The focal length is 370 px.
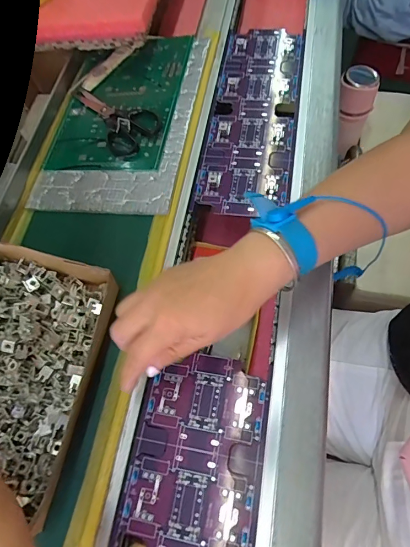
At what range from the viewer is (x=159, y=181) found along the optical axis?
16.82 inches

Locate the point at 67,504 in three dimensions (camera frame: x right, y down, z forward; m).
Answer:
(-0.114, 0.192, 0.310)

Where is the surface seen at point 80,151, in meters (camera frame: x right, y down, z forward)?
(-0.157, -0.153, 0.472)

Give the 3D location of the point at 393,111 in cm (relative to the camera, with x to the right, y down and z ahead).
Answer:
(36.6, -31.5, 72.8)

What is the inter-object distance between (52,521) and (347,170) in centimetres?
38.9

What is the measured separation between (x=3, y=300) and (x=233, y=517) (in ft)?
0.883

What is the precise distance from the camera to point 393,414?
0.431 metres

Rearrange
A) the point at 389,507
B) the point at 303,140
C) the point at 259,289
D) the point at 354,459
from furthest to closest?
the point at 354,459
the point at 303,140
the point at 389,507
the point at 259,289

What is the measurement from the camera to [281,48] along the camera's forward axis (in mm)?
525

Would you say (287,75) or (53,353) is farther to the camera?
(287,75)

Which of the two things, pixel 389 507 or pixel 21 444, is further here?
pixel 389 507

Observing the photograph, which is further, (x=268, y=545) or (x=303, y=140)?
(x=303, y=140)

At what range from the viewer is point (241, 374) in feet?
1.132

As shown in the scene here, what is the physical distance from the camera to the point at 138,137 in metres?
0.461

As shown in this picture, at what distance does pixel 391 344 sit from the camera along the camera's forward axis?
442mm

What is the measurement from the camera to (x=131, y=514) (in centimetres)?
30.7

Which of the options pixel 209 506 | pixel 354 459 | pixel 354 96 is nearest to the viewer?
pixel 209 506

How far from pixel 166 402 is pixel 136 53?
478 mm

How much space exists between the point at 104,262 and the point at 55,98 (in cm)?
26.8

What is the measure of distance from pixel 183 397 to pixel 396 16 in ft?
3.194

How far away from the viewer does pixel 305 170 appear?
0.421 m

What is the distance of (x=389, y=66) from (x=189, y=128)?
0.828 m

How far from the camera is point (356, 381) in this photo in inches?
18.24
